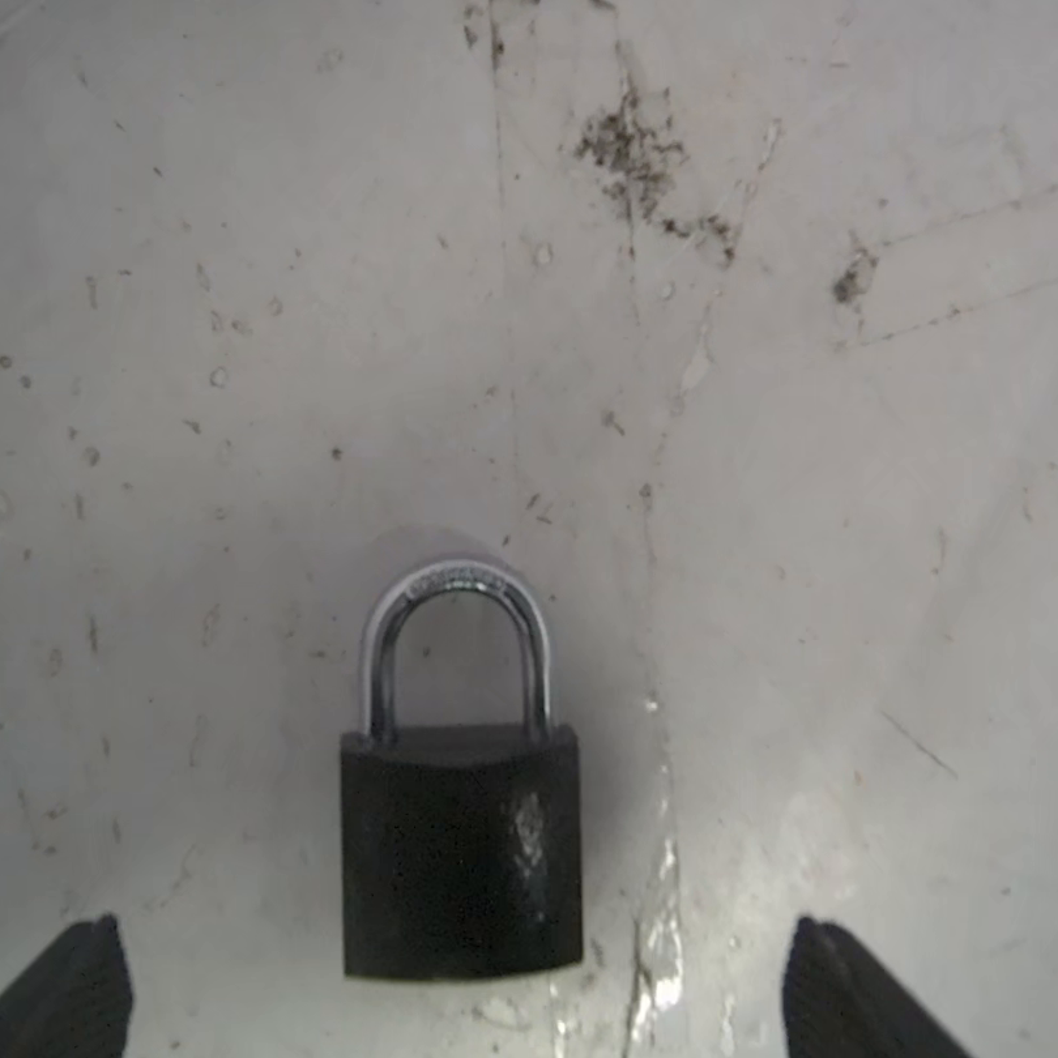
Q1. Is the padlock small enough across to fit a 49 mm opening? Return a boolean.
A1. True

